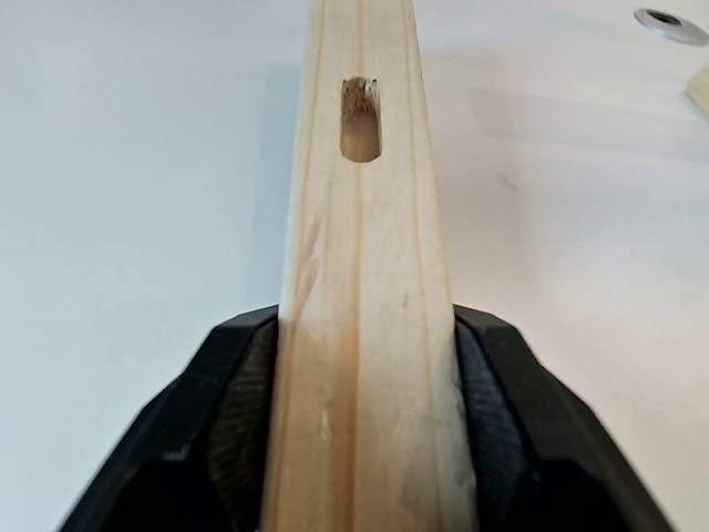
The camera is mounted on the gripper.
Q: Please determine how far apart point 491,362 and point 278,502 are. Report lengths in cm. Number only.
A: 4.8
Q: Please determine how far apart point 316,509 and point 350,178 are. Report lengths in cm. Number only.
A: 8.1
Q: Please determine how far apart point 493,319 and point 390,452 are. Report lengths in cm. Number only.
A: 3.6
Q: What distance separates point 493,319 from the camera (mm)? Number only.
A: 76
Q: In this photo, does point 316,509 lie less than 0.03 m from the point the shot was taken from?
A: No
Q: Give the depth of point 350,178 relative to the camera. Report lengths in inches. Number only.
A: 3.8
